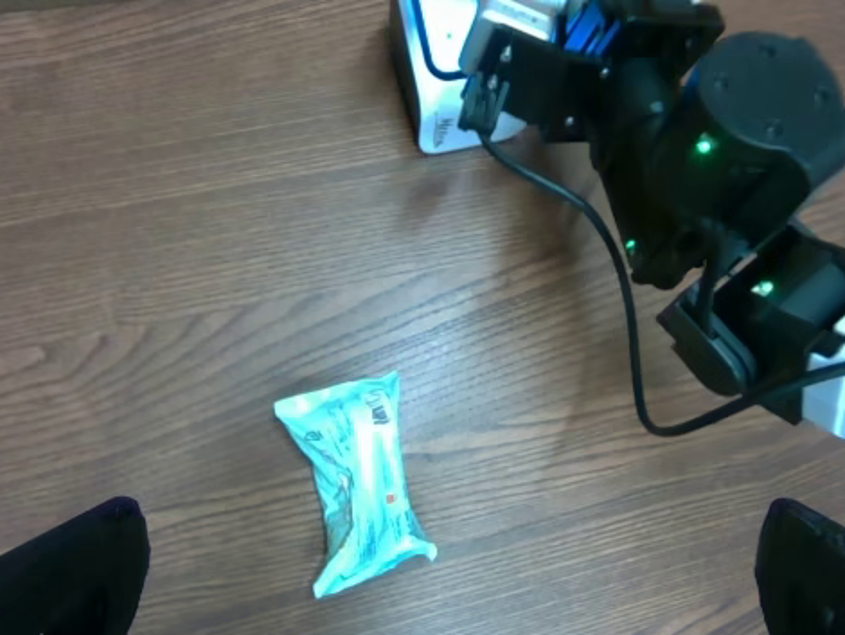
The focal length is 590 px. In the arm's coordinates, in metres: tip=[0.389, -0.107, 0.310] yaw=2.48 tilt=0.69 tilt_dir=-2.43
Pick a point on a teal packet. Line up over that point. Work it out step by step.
Teal packet: at (342, 420)
Spot straight below the gripper: (367, 476)
Offset right in the image: about -0.017 m
Offset up in the image: about 0.036 m
Image right, in the arm's axes = (cos(yaw), sin(yaw)) = (cos(2.48), sin(2.48)) = (-0.789, 0.614)
Image up, in the arm's axes = (-sin(yaw), cos(yaw)) = (-0.614, -0.789)
Move = offset right * image right + offset up * image up = -0.017 * (-0.789, 0.614) + 0.036 * (-0.614, -0.789) = (-0.009, -0.039) m
Goal = tip + move = (0.389, -0.107) + (-0.009, -0.039) = (0.380, -0.146) m
Distance to move = sqrt((-0.009)^2 + (-0.039)^2) = 0.040 m
Lined up before moving (within 0.02 m)? 0.040 >= 0.02, so no
